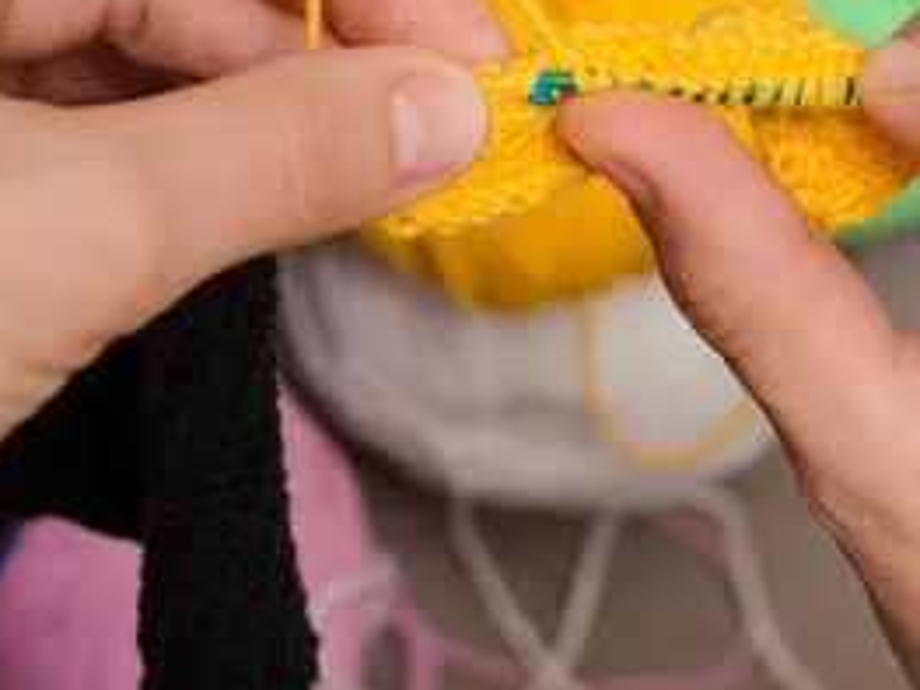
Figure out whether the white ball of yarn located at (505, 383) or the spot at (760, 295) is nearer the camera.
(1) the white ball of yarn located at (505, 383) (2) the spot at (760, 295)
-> (2)
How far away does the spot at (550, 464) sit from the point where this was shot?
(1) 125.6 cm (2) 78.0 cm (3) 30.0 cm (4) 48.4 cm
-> (4)
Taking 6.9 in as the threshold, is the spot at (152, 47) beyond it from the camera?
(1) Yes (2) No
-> (1)
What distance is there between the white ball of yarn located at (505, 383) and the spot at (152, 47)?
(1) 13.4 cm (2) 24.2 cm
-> (1)
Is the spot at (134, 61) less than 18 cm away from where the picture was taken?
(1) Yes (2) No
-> (2)
